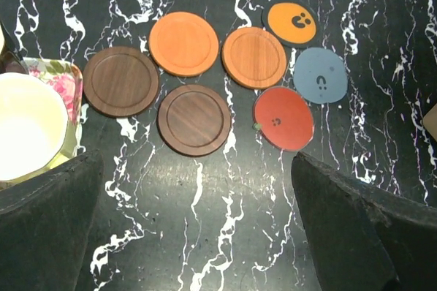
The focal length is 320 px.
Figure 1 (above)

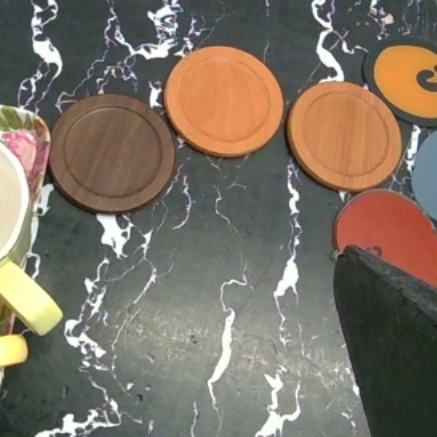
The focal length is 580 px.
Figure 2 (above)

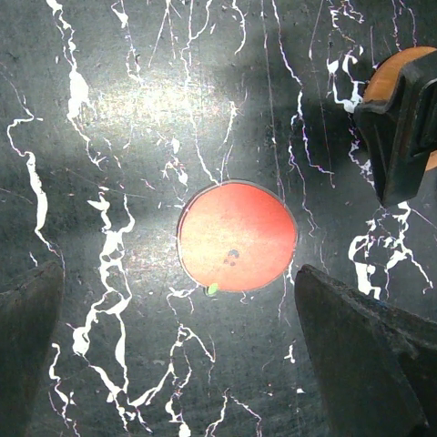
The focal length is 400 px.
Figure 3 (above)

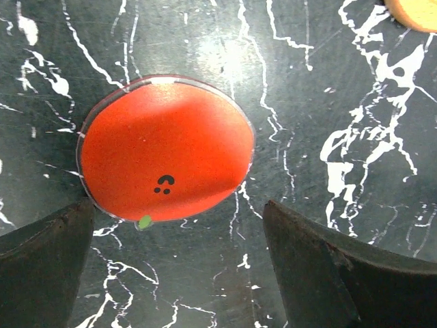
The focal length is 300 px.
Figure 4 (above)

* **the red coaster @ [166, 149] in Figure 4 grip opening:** 84 mm
